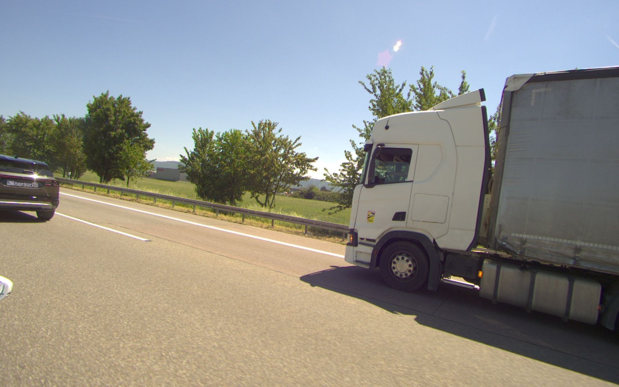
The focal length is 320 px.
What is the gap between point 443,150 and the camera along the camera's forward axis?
20.4 feet

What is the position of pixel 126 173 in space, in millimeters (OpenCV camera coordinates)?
(-18738, -2849, 32373)

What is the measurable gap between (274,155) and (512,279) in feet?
63.8

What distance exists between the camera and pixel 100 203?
56.9 ft

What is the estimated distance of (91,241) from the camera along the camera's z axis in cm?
711

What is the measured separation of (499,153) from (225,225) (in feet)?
37.6

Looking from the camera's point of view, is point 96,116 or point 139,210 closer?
point 139,210

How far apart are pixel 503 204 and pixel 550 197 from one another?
27.2 inches

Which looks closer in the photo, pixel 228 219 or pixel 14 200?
pixel 14 200

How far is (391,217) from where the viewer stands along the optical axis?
6.62 m

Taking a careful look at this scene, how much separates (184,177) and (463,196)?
2358 centimetres

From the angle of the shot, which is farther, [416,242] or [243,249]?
[243,249]

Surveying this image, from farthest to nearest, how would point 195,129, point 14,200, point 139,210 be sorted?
point 195,129, point 139,210, point 14,200

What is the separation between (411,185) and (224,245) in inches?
211

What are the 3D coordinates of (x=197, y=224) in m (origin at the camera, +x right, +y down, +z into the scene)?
(-4.94, 0.93, 13.84)

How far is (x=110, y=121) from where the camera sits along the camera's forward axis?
32862mm

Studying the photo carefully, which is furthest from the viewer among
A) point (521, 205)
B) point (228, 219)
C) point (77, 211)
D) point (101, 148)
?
point (101, 148)

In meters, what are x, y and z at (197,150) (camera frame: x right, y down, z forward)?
(-9.35, -4.06, 26.17)

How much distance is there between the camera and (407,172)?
614cm

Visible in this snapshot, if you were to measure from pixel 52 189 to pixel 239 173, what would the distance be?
14.5m

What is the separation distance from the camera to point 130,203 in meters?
20.0

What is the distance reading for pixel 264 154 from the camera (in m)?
21.5

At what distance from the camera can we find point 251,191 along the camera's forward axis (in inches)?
899
